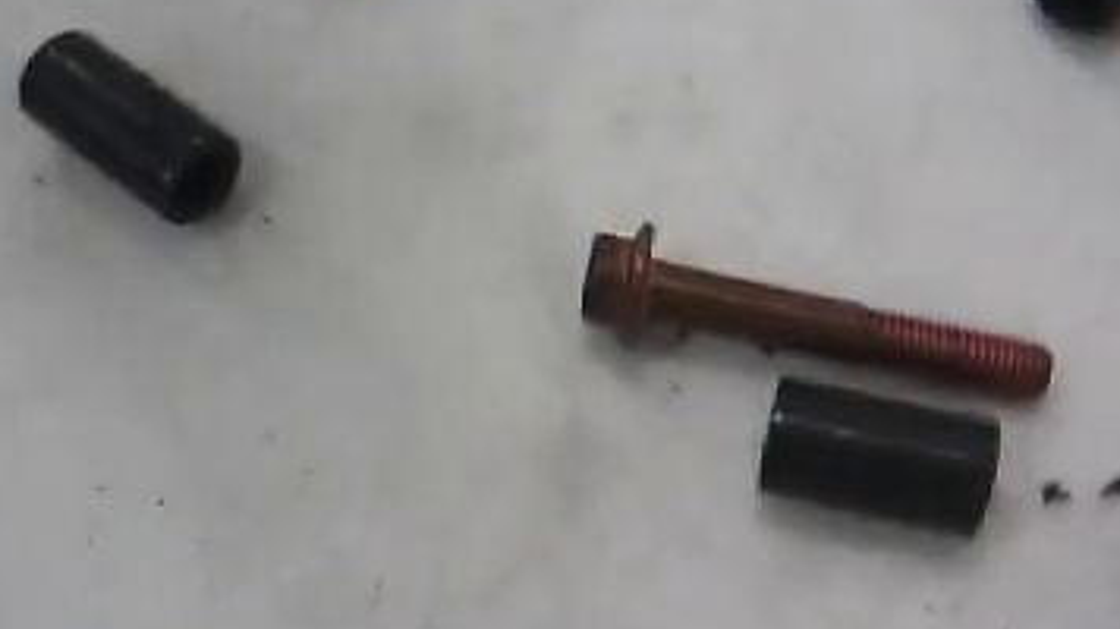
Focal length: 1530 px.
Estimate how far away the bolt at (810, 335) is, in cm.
24.1
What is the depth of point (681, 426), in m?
0.241
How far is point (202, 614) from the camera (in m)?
0.235
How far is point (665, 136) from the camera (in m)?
0.254
